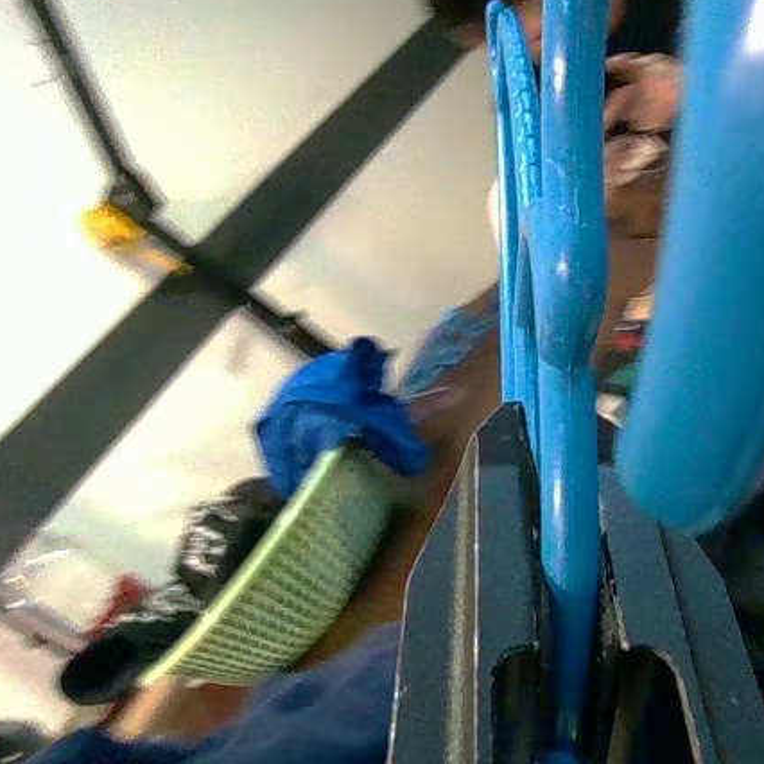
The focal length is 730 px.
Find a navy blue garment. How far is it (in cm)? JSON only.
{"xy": [332, 404], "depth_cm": 65.8}
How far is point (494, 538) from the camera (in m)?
0.074
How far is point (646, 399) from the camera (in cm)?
5.4
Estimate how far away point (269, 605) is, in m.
0.578
